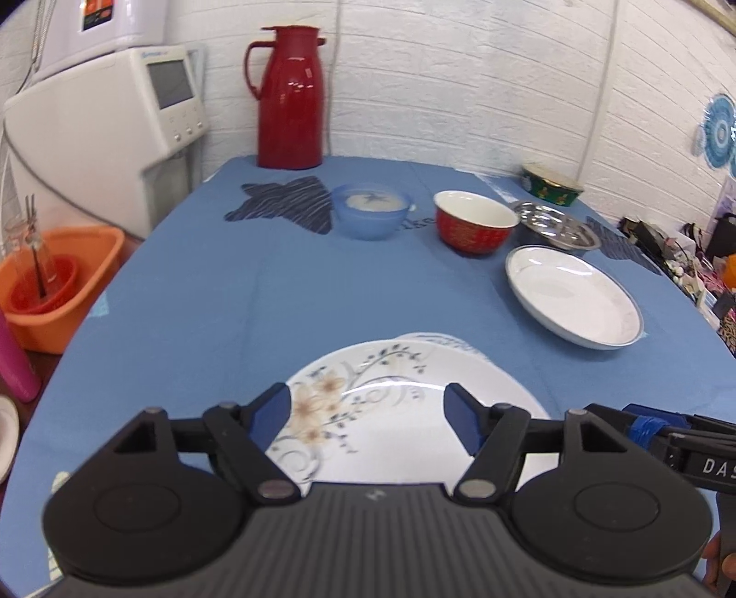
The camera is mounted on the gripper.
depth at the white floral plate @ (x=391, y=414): 21 cm
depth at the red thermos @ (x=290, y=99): 53 cm
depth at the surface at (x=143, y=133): 41 cm
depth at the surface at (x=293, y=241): 39 cm
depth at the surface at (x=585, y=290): 37 cm
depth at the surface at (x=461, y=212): 44 cm
